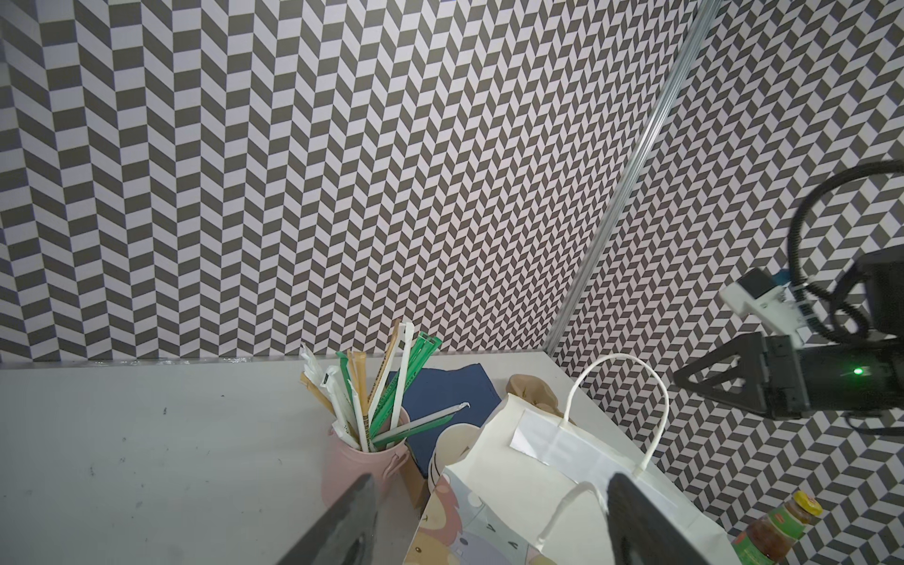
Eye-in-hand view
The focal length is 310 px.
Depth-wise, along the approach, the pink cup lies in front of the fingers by 0.193 meters.
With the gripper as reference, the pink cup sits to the left.
